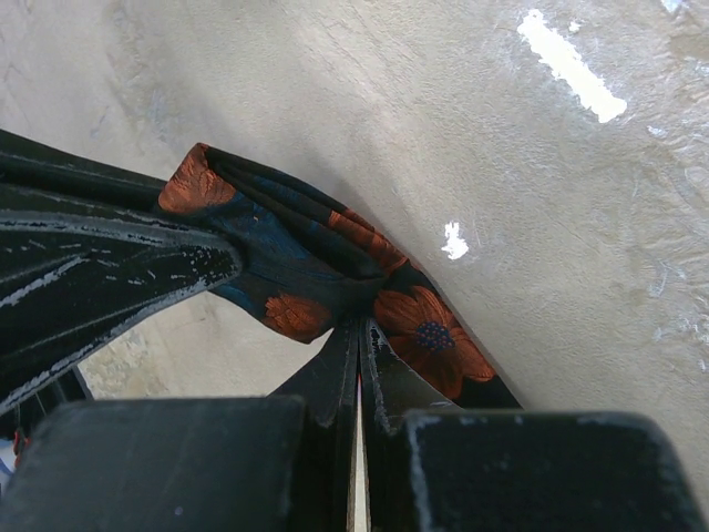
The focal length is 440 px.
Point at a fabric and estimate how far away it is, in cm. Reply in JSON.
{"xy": [321, 265], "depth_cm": 12.2}
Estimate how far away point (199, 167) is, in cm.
10.3
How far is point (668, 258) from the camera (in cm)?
11.3
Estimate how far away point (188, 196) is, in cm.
10.4
